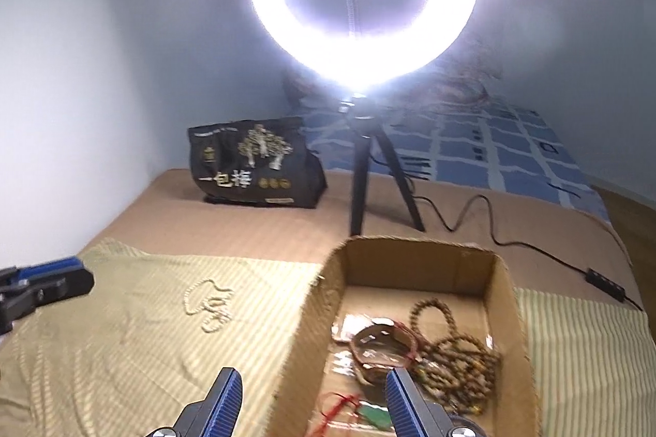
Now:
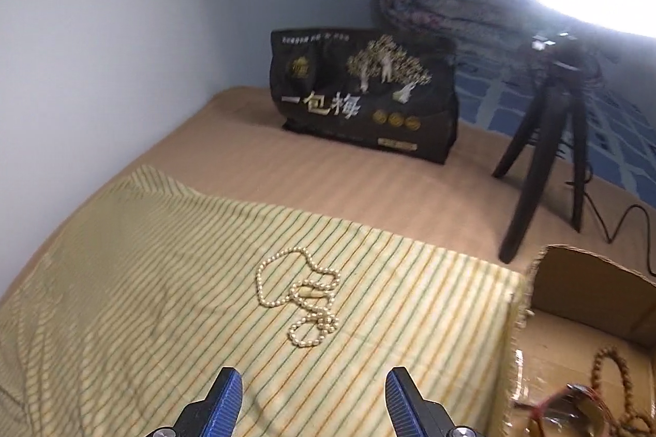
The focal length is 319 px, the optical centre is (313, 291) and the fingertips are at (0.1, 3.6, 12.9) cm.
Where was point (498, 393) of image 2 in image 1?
[325, 337]
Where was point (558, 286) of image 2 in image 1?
[373, 267]
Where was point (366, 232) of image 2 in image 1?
[250, 262]
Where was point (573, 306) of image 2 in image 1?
[390, 278]
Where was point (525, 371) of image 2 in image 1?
[351, 323]
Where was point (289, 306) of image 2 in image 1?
[203, 311]
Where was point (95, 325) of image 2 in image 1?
[82, 344]
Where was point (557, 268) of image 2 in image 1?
[364, 254]
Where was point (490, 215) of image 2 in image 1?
[342, 235]
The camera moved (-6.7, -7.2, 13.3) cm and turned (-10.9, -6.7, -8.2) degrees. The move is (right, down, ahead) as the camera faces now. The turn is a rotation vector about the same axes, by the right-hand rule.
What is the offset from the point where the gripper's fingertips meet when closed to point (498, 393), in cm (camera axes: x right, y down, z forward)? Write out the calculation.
Match in image 1: (325, 337)
Lens distortion: too large to triangulate
Estimated depth ≈ 16.1 cm
Right of the camera ≈ 11.1 cm
Down from the camera ≈ 6.1 cm
From the fingertips = (right, down, depth) - fingertips = (11.1, 6.1, 16.1) - (0.1, 3.6, 12.9) = (11.0, 2.5, 3.2) cm
Between the fingers? no
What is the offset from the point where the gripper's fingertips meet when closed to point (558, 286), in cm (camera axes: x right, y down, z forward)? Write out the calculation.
Match in image 1: (373, 267)
Lens distortion: too large to triangulate
Estimated depth ≈ 17.1 cm
Right of the camera ≈ 16.8 cm
Down from the camera ≈ -0.4 cm
From the fingertips = (right, down, depth) - fingertips = (16.8, -0.4, 17.1) - (0.1, 3.6, 12.9) = (16.7, -4.0, 4.2) cm
Between the fingers? no
